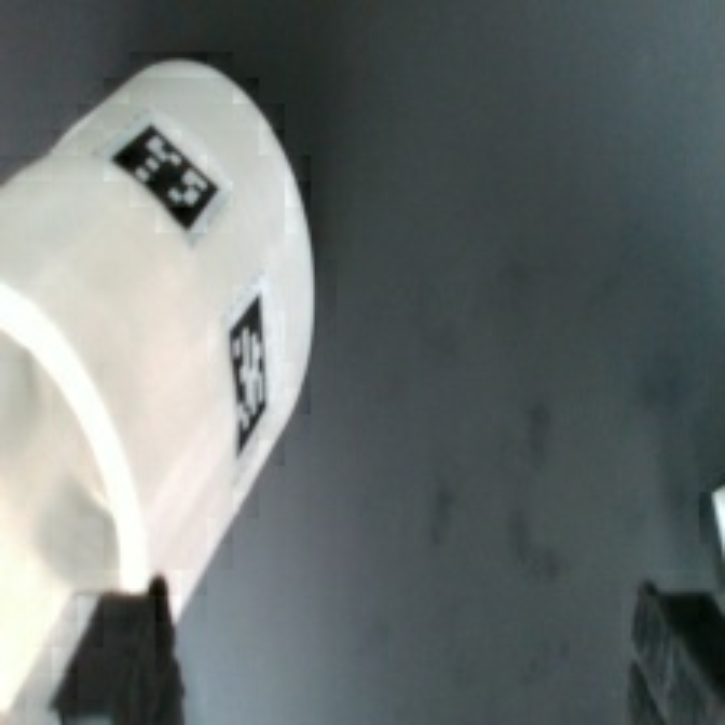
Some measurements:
pixel column 331, row 189 depth estimate (inches)	7
pixel column 587, row 370 compared to pixel column 137, row 334, nearer	pixel column 137, row 334
pixel column 140, row 503 camera distance (inches)	4
true distance pixel column 331, row 189 to pixel column 137, row 334 (inches)	4
